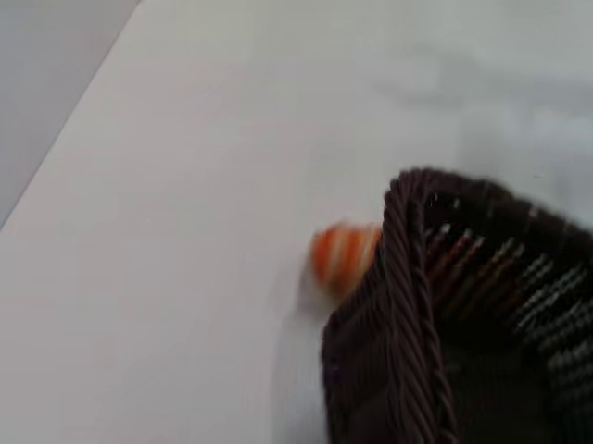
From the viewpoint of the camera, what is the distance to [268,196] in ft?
1.539

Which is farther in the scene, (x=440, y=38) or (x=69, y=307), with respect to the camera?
(x=440, y=38)

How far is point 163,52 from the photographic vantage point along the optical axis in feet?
1.834

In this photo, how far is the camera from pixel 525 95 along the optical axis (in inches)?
22.37

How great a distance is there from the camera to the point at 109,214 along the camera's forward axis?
1.462 ft

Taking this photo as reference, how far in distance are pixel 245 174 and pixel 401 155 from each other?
0.470 feet

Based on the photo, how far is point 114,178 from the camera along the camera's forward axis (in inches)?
18.35

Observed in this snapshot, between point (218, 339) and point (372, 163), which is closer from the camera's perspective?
point (218, 339)

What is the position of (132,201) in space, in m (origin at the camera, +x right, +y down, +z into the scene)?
(-0.126, -0.019, 0.454)

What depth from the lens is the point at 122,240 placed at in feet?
1.419

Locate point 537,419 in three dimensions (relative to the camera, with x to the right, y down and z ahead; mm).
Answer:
(160, 127, 369)

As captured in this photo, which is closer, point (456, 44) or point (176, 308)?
point (176, 308)

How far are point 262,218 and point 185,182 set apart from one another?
72 mm

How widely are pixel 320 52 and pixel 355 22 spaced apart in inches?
2.58

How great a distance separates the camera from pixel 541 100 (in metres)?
0.566

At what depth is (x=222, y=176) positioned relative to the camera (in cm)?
47.7

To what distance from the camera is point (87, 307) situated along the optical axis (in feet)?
1.311

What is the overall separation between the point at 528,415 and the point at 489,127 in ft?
0.911

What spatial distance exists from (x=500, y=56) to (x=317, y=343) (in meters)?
0.386

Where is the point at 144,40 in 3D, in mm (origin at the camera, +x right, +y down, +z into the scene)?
(-146, -184, 567)

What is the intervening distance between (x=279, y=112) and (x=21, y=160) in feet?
0.731
